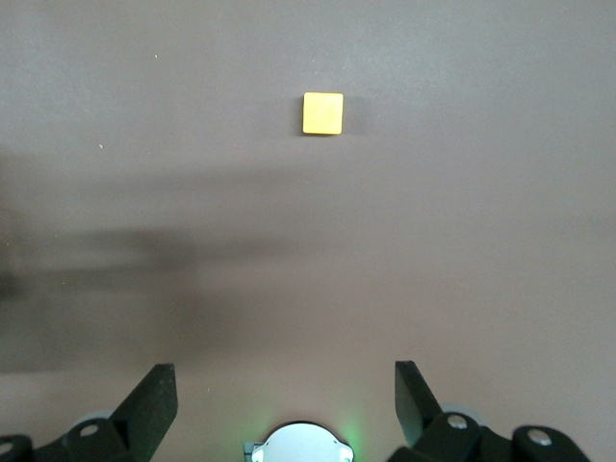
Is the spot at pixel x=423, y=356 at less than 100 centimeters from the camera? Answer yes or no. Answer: Yes
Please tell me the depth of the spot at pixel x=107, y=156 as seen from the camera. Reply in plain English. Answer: The spot at pixel x=107, y=156 is at a depth of 53.7 centimeters.
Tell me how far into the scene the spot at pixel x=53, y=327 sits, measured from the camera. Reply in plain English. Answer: The distance from the camera to the spot at pixel x=53, y=327 is 62.1 centimeters.
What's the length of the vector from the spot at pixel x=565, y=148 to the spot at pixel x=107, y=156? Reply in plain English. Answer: The spot at pixel x=565, y=148 and the spot at pixel x=107, y=156 are 65.9 centimeters apart.
